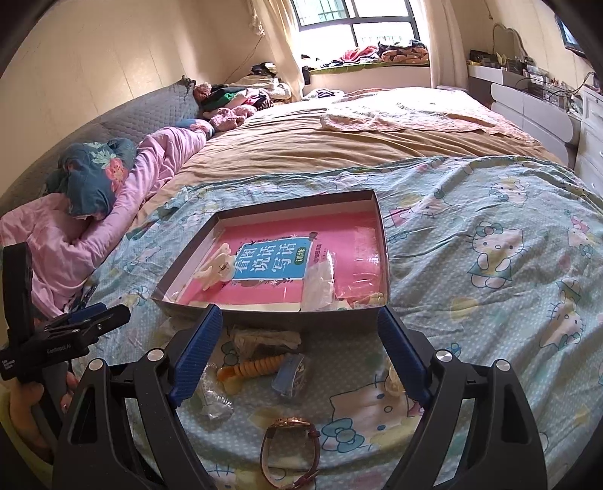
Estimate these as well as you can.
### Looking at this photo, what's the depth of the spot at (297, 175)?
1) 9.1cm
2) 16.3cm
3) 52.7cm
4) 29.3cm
3)

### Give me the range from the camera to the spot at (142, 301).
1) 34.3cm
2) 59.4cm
1)

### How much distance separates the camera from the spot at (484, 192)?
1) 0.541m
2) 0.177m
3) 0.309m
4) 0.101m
3)

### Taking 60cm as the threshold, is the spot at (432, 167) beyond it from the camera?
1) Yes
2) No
2)

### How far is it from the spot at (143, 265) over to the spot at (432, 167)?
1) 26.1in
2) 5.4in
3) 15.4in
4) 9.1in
1)

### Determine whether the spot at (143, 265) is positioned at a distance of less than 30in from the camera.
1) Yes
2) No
1)

